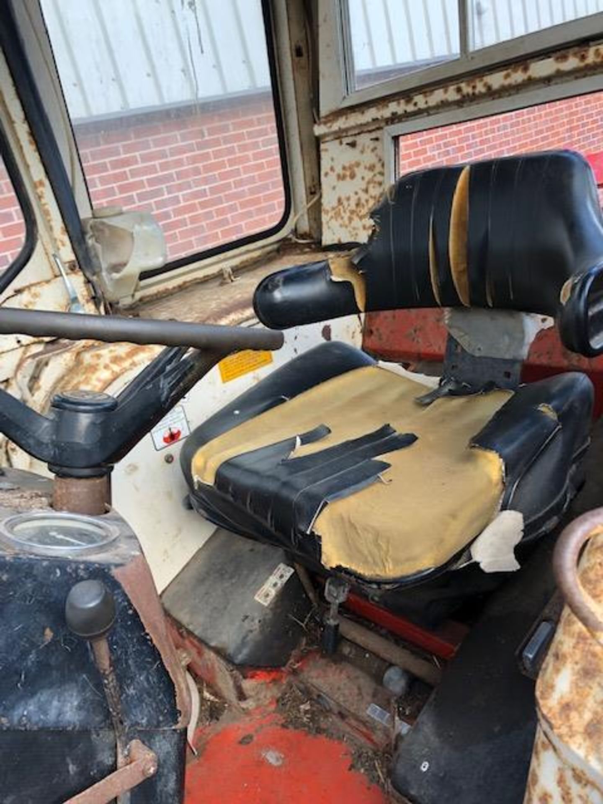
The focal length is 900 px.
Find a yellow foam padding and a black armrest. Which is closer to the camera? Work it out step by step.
Yellow foam padding: at (412, 484), depth ≈ 113.7 cm
Black armrest: at (302, 297), depth ≈ 131.9 cm
Compare the depths: 113.7 < 131.9
Closer: yellow foam padding
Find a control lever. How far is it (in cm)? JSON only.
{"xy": [96, 631], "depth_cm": 79.7}
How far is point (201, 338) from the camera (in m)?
0.882
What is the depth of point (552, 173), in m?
1.161
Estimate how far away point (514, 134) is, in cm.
150.4
